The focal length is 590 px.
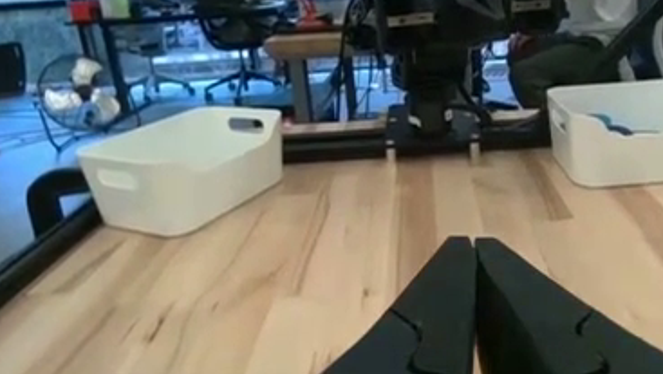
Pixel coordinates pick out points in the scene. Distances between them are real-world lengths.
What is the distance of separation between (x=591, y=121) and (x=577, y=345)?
1.839ft

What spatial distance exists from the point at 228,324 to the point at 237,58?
12.641ft

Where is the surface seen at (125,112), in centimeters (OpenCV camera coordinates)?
(-133.7, -49.6, 408.7)

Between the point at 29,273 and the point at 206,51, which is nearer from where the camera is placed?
the point at 29,273

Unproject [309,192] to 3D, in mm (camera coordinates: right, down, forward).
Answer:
(-22, 6, 687)

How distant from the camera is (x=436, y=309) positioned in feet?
0.244

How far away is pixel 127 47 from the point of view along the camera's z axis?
411.1cm

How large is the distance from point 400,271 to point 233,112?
36.3cm

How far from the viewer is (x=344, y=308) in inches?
17.86

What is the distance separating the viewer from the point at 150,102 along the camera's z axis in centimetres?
424.6

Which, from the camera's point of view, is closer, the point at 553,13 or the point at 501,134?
the point at 553,13

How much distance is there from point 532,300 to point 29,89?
5446 mm

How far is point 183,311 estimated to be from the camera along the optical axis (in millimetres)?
482

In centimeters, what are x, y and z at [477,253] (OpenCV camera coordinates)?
(2.4, 1.1, 9.5)

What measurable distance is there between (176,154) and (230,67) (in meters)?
3.541

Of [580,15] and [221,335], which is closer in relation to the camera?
[221,335]

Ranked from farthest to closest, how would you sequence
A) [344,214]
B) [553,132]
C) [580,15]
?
[580,15]
[553,132]
[344,214]

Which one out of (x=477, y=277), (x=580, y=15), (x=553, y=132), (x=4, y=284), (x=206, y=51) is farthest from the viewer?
(x=206, y=51)

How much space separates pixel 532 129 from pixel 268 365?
0.492 metres

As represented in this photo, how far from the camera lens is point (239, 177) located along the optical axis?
658mm

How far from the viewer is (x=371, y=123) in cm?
86.7

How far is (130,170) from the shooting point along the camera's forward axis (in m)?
0.598

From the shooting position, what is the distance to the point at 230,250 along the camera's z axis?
1.874ft
